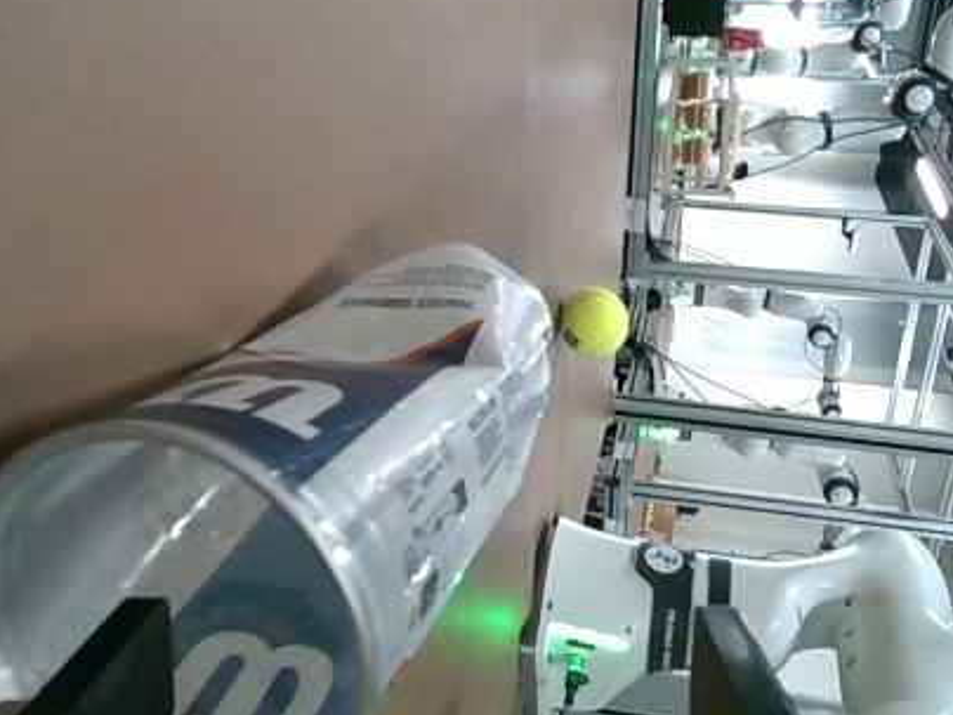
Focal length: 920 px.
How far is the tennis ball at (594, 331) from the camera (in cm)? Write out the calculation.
True size ≈ 6.6 cm
Endpoints: (594, 289), (594, 357)
Size in the image = 357 − 289 = 68 px
Depth = focal length × true size ÷ size in the image = 920 × 6.6 ÷ 68 = 89.3 cm
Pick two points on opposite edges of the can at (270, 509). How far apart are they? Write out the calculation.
True size ≈ 6.8 cm
Endpoints: (119, 417), (435, 610)
Size in the image = √((435 − 119)² + (610 − 417)²) = 370 px
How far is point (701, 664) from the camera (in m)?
0.143
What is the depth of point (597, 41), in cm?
96.0
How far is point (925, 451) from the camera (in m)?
1.550
